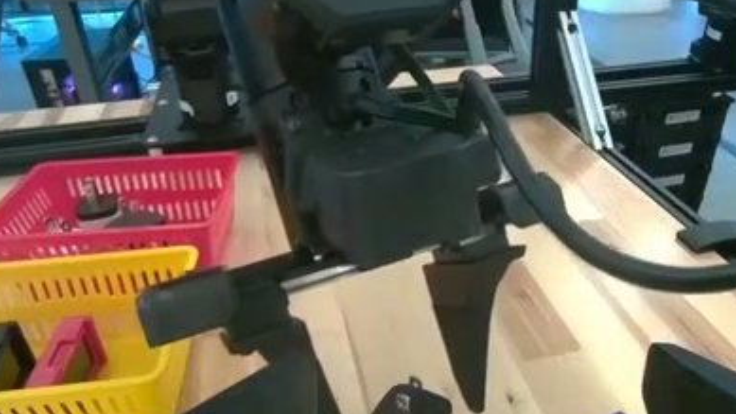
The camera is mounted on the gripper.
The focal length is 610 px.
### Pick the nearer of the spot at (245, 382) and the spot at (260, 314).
The spot at (245, 382).

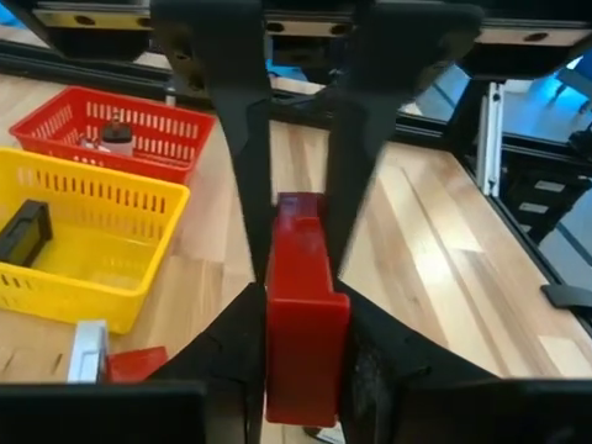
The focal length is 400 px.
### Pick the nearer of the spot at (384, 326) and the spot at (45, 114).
The spot at (384, 326).

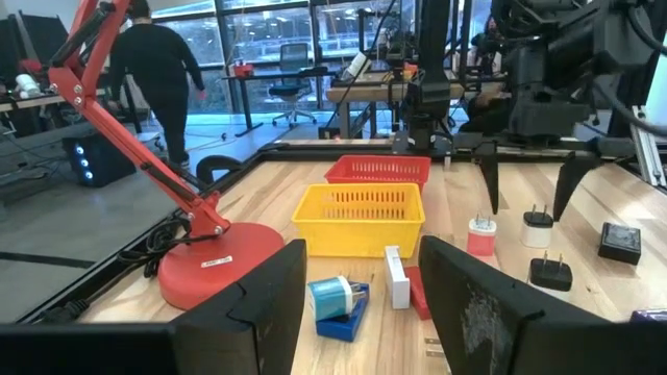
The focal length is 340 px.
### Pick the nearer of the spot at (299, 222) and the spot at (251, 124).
The spot at (299, 222).

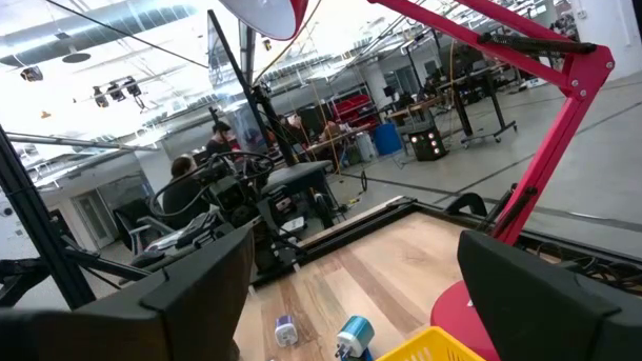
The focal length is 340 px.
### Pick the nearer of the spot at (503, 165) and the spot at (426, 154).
The spot at (503, 165).

